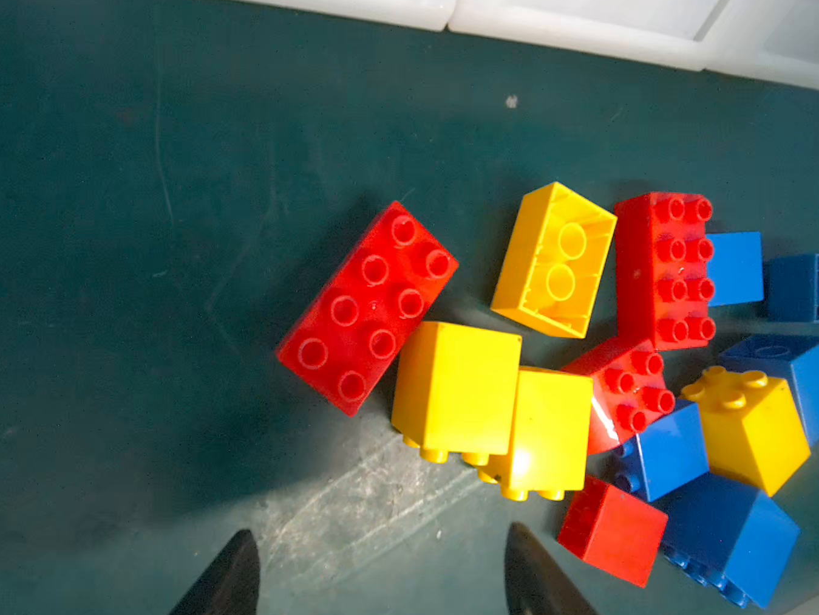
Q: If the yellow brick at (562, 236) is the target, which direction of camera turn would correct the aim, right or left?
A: right
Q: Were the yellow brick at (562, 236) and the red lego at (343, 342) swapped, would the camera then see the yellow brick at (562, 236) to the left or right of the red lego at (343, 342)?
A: left
